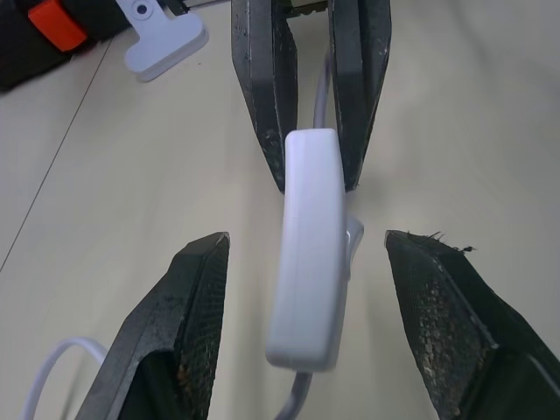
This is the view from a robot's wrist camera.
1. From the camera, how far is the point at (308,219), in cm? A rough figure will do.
Around 8cm.
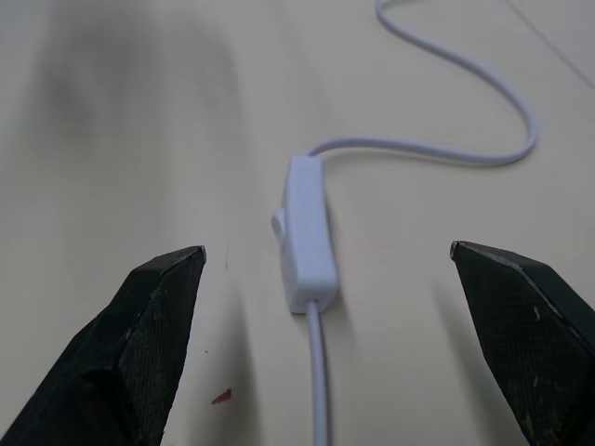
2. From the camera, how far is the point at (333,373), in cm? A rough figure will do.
Around 13cm.
